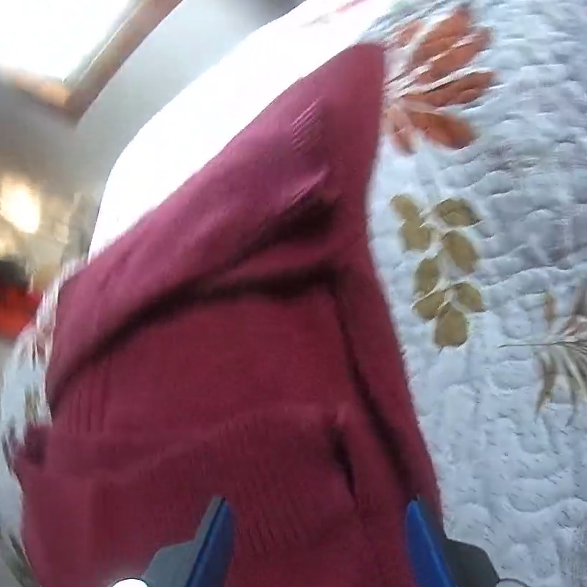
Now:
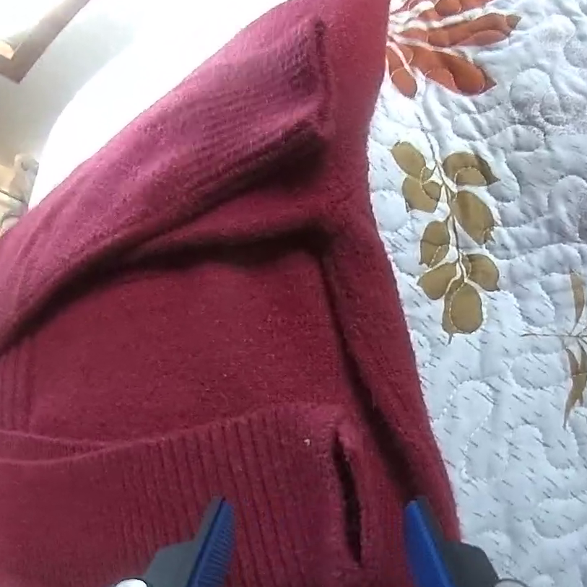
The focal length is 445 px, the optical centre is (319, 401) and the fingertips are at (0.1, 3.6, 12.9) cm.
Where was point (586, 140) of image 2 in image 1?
[552, 177]
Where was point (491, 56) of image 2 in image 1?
[472, 113]
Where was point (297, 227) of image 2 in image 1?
[313, 269]
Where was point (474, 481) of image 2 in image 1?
[456, 463]
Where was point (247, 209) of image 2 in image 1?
[277, 255]
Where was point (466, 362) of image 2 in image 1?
[454, 369]
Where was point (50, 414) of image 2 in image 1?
[122, 419]
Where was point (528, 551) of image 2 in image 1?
[503, 521]
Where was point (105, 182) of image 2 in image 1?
[167, 233]
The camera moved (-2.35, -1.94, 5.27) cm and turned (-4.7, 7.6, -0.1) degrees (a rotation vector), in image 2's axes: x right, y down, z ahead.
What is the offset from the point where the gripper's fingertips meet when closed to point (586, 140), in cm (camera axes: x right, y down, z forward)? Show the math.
Match in image 1: (552, 177)
Lens distortion: too large to triangulate
Depth ≈ 16.1 cm
Right of the camera ≈ 13.2 cm
Down from the camera ≈ -12.9 cm
Offset = (right, down, depth) - fingertips = (13.2, -12.9, 16.1) - (0.1, 3.6, 12.9) = (13.1, -16.5, 3.2) cm
Is that point where the fingertips would close? no
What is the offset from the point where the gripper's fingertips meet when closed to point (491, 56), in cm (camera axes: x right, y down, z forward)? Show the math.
Match in image 1: (472, 113)
Lens distortion: too large to triangulate
Depth ≈ 17.2 cm
Right of the camera ≈ 9.3 cm
Down from the camera ≈ -18.6 cm
Offset = (right, down, depth) - fingertips = (9.3, -18.6, 17.2) - (0.1, 3.6, 12.9) = (9.2, -22.2, 4.3) cm
Is that point where the fingertips would close? no
